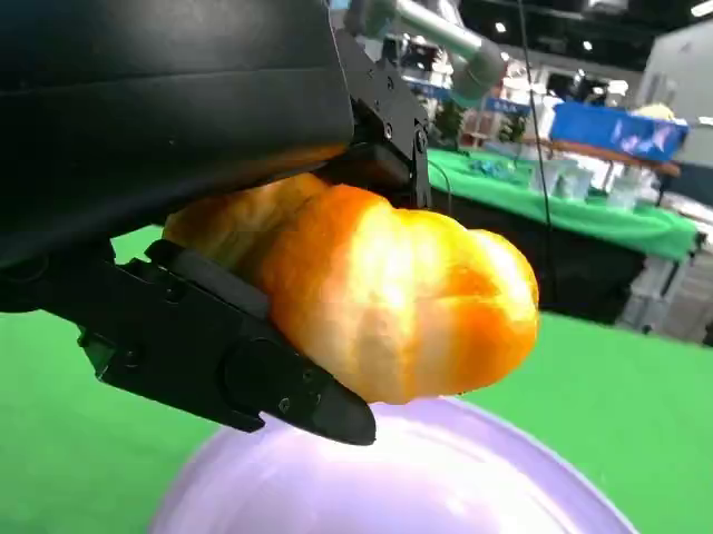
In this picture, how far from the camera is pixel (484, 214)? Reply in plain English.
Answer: In camera coordinates, pixel (484, 214) has a depth of 32.5 inches.
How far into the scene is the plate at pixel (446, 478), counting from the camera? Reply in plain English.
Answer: The camera sees the plate at pixel (446, 478) at a depth of 8.8 inches.
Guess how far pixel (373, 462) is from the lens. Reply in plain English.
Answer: Seen from the camera, pixel (373, 462) lies at a depth of 8.9 inches.
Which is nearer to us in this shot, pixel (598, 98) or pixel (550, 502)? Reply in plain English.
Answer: Weighing pixel (598, 98) against pixel (550, 502) for camera distance, the nearer is pixel (550, 502).
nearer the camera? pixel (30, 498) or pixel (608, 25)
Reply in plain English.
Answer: Comparing pixel (30, 498) and pixel (608, 25), the smaller distance from the camera belongs to pixel (30, 498).
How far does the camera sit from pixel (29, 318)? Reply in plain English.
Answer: Seen from the camera, pixel (29, 318) lies at a depth of 11.9 inches.
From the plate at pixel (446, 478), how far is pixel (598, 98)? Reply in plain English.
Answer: The distance separating the plate at pixel (446, 478) and pixel (598, 98) is roughly 198.9 inches.
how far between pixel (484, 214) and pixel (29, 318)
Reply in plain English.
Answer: The segment joining pixel (484, 214) and pixel (29, 318) has a length of 28.0 inches.
